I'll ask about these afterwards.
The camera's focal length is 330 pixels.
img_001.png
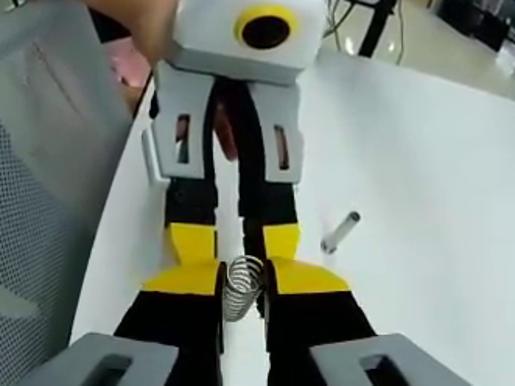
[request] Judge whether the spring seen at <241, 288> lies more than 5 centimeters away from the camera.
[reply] Yes
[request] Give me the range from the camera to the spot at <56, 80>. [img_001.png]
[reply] Roughly 24.1 centimeters
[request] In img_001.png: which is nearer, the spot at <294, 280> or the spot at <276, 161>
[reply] The spot at <294, 280>
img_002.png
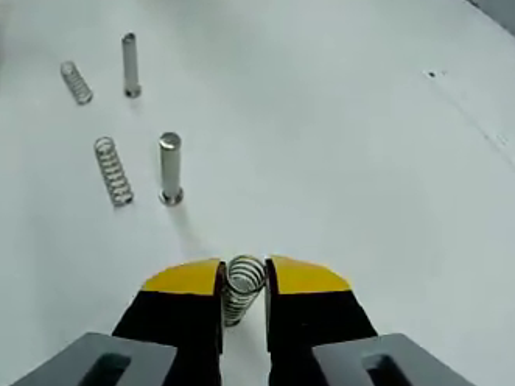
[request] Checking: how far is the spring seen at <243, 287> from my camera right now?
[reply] Roughly 12.3 centimeters
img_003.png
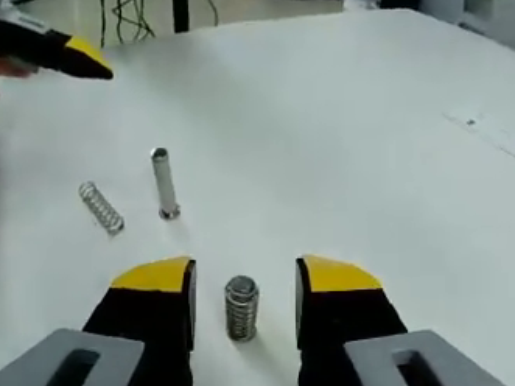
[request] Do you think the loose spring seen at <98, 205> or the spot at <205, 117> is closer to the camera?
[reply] The loose spring seen at <98, 205>
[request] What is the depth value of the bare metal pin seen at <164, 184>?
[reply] Roughly 22.3 centimeters
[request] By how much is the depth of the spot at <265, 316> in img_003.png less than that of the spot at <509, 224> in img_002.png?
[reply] 6.8 centimeters
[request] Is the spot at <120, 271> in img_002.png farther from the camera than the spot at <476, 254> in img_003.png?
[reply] No
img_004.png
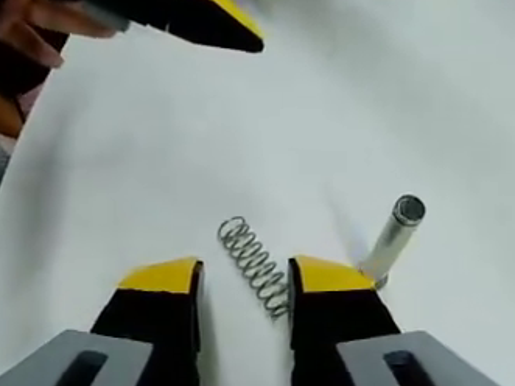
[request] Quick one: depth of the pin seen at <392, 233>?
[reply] Roughly 11.2 centimeters
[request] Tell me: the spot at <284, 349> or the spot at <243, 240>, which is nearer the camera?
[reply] The spot at <284, 349>
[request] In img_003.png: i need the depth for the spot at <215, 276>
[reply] Roughly 21.1 centimeters
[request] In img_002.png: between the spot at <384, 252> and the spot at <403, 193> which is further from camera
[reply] The spot at <403, 193>
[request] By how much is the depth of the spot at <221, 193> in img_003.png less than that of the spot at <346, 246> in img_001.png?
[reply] 5.8 centimeters
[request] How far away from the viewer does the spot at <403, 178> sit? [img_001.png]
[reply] Roughly 41.0 centimeters
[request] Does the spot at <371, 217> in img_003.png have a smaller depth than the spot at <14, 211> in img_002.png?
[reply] No
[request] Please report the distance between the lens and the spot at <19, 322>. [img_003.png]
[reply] Roughly 16.2 centimeters
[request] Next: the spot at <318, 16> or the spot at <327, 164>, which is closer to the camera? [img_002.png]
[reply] The spot at <327, 164>
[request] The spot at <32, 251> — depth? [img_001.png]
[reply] Roughly 21.7 centimeters
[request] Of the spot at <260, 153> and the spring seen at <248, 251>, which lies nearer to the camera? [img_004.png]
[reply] The spring seen at <248, 251>
